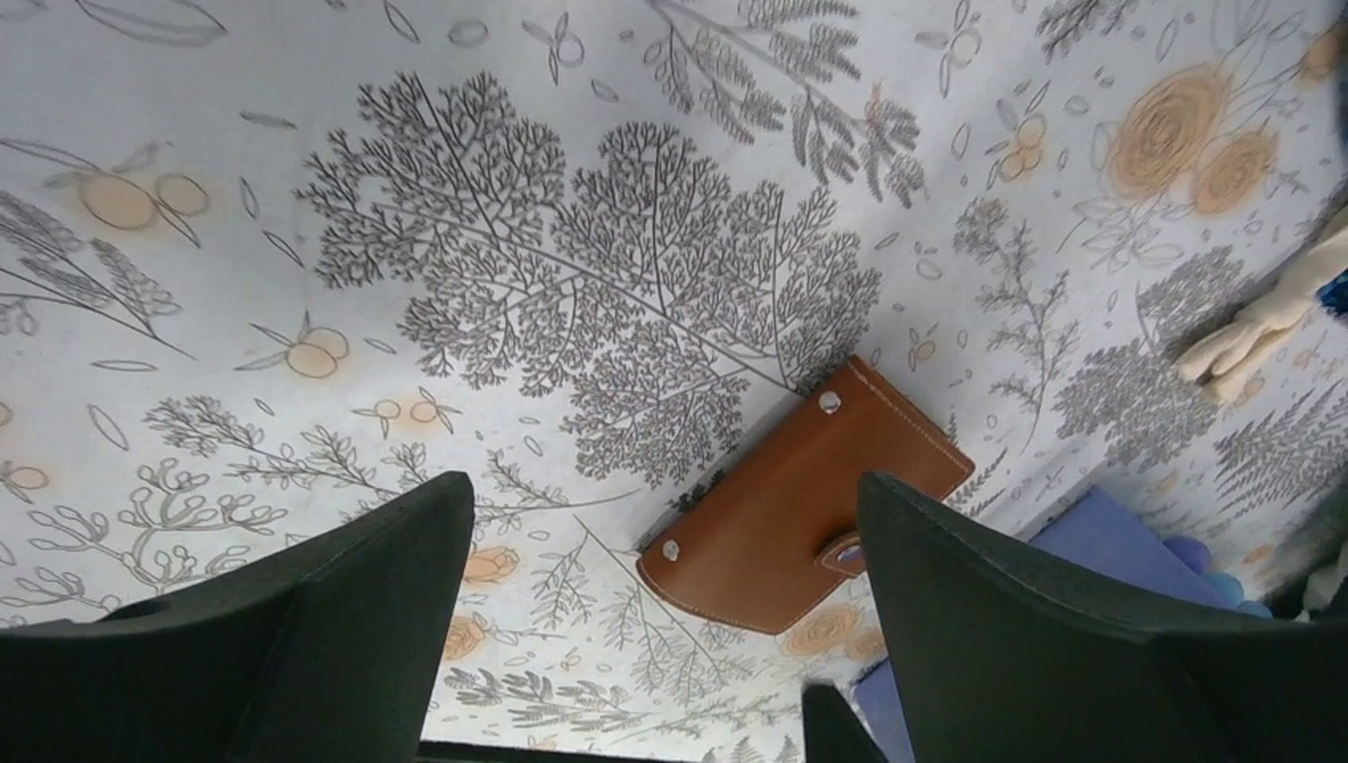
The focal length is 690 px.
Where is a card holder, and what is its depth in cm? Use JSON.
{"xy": [755, 555], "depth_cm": 23.4}
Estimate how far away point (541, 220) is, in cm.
15.9
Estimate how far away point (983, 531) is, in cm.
10.5
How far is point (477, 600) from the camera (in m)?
0.23
